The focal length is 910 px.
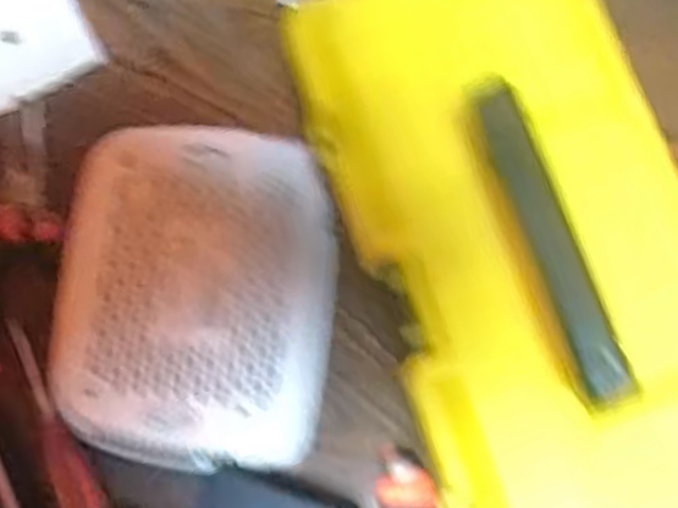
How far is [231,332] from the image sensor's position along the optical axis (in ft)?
1.47

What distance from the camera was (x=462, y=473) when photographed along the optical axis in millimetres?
357

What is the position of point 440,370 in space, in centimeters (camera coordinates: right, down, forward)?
(3.9, 4.5, 35.3)

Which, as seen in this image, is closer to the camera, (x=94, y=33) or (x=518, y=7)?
(x=518, y=7)

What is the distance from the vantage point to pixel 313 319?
45.6cm

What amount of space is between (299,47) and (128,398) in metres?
0.18

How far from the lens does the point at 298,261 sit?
0.46 m

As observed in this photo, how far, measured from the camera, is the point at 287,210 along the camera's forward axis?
46.4 centimetres

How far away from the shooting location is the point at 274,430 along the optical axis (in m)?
0.45

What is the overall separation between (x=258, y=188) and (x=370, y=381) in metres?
0.12

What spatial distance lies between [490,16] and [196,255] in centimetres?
18.2

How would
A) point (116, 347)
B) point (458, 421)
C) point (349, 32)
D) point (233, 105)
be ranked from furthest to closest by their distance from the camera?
point (233, 105) → point (116, 347) → point (349, 32) → point (458, 421)

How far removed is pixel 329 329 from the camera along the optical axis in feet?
1.52

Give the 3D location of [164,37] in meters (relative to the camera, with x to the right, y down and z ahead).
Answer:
(-0.105, -0.131, 0.548)

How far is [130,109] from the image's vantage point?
511 millimetres

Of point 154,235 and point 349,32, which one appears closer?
point 349,32

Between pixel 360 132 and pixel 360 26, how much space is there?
0.149ft

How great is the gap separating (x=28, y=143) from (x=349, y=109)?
0.674ft

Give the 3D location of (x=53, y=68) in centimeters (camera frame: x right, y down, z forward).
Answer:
(-16.6, -10.8, 52.7)

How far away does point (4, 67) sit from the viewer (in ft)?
1.73

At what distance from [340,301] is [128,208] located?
0.12 meters

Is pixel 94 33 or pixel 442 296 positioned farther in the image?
pixel 94 33

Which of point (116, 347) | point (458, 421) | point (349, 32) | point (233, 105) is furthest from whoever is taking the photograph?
point (233, 105)
